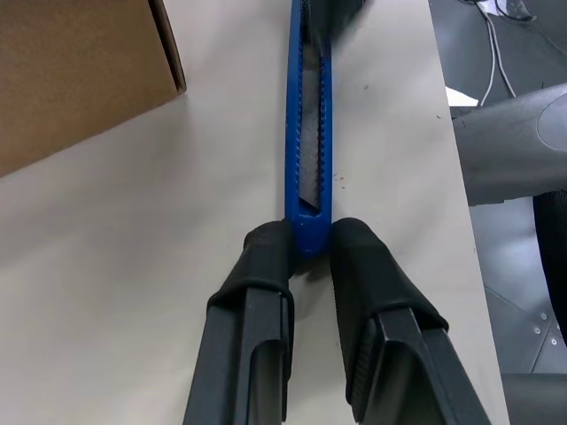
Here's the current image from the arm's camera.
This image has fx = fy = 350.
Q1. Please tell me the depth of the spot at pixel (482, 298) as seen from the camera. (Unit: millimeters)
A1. approximately 107 millimeters

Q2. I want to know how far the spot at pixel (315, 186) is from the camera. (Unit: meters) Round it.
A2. approximately 0.11 meters

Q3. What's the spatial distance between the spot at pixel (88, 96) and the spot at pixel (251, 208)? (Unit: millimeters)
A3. approximately 57 millimeters

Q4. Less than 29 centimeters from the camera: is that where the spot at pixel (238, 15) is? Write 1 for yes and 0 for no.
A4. 1

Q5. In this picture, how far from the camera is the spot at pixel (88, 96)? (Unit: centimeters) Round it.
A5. approximately 10 centimeters

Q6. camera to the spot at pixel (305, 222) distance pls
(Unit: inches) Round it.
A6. approximately 4 inches

